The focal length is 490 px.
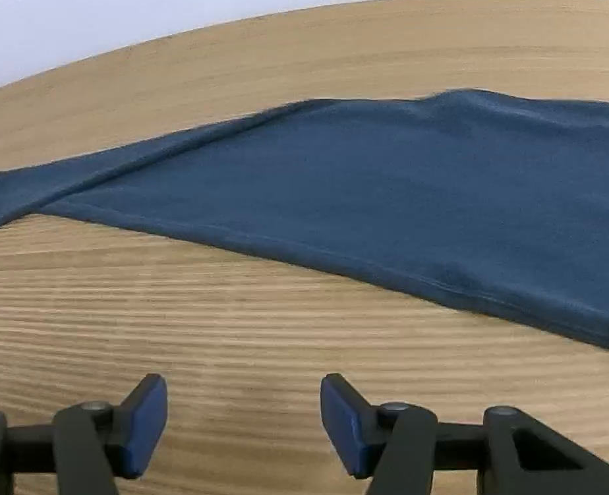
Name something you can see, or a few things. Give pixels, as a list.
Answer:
- dark teal long-sleeved garment (433, 203)
- wooden table (169, 322)

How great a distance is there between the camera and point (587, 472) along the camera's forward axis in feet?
0.218

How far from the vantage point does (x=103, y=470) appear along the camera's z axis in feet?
0.224

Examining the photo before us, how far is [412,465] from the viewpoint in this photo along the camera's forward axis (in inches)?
2.99

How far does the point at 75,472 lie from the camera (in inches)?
2.63

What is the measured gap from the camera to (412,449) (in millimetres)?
82

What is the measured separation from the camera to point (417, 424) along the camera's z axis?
0.092 metres

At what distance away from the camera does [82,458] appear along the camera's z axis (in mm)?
71

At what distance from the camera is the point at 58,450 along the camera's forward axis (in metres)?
0.073
